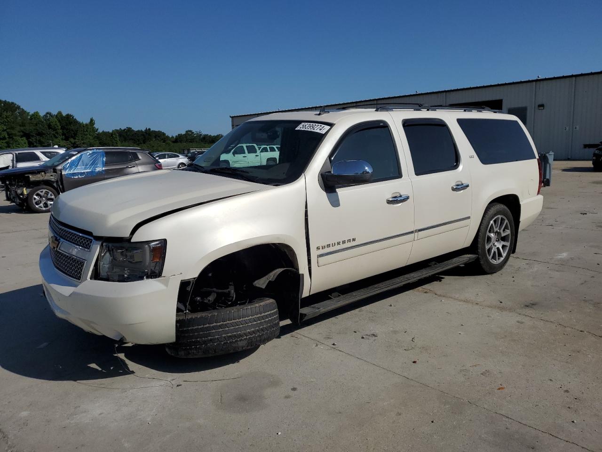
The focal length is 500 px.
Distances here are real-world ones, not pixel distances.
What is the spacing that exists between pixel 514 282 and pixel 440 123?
6.72 feet

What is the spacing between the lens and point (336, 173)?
392 centimetres

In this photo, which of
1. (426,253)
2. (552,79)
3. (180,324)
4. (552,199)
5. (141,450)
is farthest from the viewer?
(552,79)

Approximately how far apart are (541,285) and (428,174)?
6.59 ft

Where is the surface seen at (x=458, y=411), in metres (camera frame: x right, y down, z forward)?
(0.99, 1.16, 3.11)

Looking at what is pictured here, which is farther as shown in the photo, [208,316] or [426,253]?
[426,253]

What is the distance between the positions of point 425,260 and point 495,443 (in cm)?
269

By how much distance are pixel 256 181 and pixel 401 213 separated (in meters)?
1.41

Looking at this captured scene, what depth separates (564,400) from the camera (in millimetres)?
3203

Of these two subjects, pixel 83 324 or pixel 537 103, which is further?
pixel 537 103

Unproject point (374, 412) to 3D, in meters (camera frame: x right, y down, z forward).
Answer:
(0.46, 1.17, 3.12)

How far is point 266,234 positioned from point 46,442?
1859 millimetres

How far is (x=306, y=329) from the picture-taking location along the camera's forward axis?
446 cm

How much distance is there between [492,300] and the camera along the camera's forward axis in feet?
16.9

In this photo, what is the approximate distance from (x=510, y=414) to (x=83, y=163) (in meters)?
13.2

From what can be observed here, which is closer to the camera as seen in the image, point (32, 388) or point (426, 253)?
point (32, 388)

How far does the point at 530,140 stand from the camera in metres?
6.26

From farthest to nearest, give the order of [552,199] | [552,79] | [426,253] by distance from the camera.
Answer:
[552,79]
[552,199]
[426,253]

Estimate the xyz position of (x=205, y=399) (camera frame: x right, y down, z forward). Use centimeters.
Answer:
(-63, 115, 331)

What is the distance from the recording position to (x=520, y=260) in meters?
6.70

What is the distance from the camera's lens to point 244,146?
4750 millimetres

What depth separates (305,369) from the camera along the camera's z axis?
3.69m

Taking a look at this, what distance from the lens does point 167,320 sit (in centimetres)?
328
